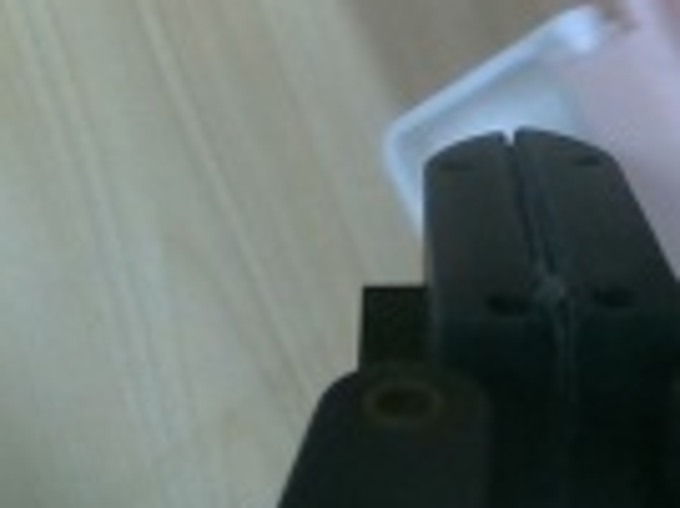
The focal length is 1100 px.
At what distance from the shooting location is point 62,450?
24.3cm

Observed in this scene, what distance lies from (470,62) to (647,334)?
153mm

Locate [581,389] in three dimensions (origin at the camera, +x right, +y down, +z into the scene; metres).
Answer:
(0.018, 0.010, 0.081)

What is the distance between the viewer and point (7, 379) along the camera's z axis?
0.25 metres

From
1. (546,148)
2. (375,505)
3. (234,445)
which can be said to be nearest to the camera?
(375,505)

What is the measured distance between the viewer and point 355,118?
23.0cm

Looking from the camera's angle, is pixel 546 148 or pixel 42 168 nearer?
pixel 546 148

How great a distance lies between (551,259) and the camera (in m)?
0.09

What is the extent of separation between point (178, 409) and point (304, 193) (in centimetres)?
5.3

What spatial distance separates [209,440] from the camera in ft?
0.77

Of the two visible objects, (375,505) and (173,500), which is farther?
(173,500)

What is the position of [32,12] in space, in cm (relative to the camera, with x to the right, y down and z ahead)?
(-6.9, -5.5, 24.8)

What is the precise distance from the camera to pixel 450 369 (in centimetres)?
8.2

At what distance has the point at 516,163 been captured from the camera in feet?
0.36

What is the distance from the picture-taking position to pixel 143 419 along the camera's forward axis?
240 millimetres

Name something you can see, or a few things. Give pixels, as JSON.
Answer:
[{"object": "white latch", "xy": [496, 98]}]

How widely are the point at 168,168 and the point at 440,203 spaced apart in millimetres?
148
